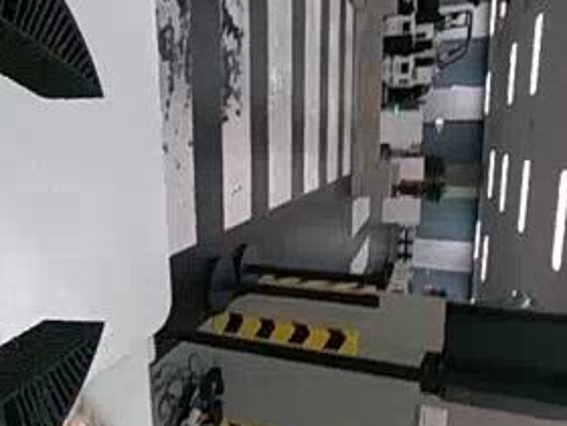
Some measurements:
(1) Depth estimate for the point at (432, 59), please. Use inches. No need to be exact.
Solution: 358 in
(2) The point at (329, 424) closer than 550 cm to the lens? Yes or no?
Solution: yes
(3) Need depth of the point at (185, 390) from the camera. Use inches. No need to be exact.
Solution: 86 in
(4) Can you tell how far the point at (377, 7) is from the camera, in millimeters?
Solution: 6179 mm
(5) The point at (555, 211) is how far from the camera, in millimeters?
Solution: 6053 mm
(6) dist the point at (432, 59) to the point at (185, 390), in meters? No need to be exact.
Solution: 8.73 m
